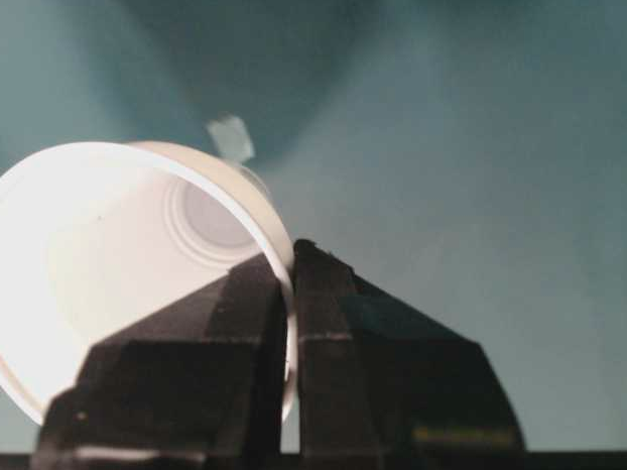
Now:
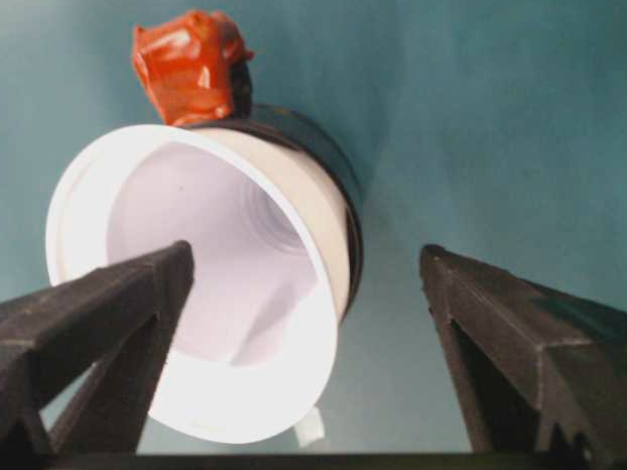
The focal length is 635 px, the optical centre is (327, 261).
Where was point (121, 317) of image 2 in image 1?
on the gripper
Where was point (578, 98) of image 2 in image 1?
out of view
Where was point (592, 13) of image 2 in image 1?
out of view
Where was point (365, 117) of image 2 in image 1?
out of view
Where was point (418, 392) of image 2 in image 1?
[357, 96]
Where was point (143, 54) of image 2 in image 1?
out of view
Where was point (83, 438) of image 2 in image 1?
on the gripper
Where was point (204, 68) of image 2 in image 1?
out of view
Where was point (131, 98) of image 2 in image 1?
out of view
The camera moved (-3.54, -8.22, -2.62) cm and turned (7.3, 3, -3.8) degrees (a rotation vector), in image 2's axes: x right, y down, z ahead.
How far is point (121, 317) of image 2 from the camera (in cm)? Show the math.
Match in image 1: it moves with the camera, so can't triangulate
Depth by eye ≈ 8.9 cm
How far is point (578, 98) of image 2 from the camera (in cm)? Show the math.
Match in image 1: out of view, so can't triangulate
Depth by eye ≈ 21.6 cm
